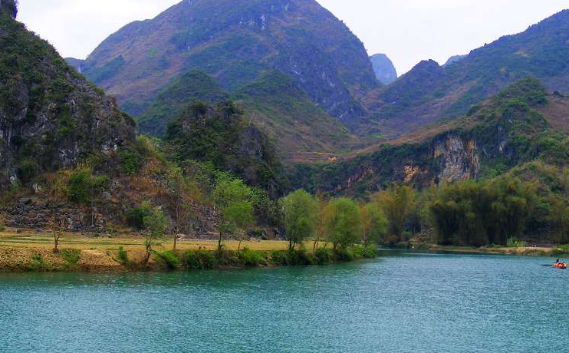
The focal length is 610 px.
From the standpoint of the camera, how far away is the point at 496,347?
45357 mm

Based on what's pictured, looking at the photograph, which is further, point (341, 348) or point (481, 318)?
point (481, 318)

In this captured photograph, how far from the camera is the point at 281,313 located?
57.5 m

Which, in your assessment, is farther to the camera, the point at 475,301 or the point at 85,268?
the point at 85,268

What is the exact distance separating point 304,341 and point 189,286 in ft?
97.2

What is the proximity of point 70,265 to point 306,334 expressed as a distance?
141 ft

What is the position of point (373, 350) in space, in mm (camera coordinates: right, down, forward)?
(6422, 12483, 43881)

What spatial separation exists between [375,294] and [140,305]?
28389 mm

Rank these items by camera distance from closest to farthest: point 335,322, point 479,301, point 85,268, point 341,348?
point 341,348
point 335,322
point 479,301
point 85,268

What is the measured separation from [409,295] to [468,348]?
2725cm

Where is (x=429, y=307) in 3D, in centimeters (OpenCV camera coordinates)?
(1520, 1369, 6365)

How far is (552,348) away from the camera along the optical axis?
45.7 meters

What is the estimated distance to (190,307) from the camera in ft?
192

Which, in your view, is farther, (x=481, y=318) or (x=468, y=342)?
(x=481, y=318)

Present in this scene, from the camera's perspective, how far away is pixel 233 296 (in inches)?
2621

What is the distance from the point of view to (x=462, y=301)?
67.8 meters

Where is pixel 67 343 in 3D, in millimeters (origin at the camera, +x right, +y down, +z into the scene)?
(-14814, 11438, 42564)

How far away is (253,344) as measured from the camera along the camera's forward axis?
4466cm

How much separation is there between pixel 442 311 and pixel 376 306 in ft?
22.2

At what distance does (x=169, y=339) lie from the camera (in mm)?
45141

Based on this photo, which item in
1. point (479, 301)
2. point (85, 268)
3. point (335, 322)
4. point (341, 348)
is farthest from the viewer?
point (85, 268)

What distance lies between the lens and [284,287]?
76.4 meters

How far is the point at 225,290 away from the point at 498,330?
31.8 metres
